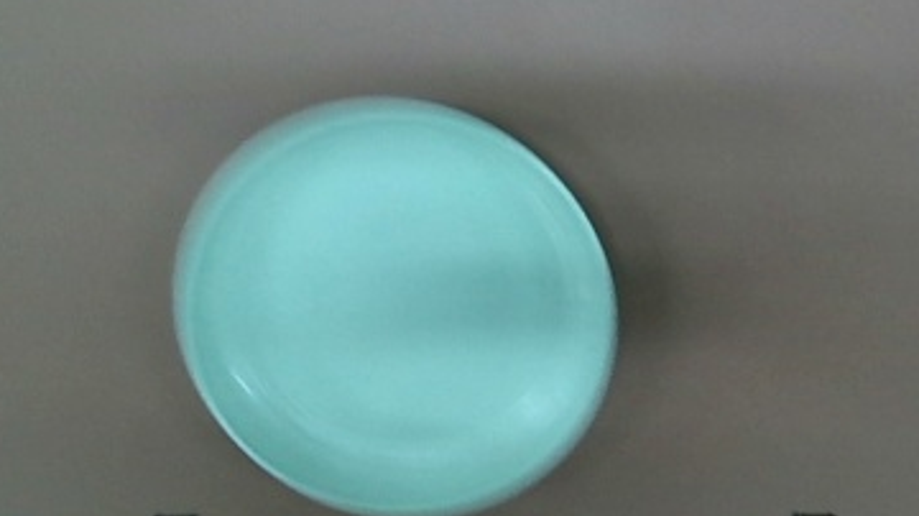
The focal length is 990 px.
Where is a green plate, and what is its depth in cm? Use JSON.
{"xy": [396, 297], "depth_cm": 47.0}
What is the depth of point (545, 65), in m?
0.452
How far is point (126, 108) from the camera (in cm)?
45.7
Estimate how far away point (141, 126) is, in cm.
45.9
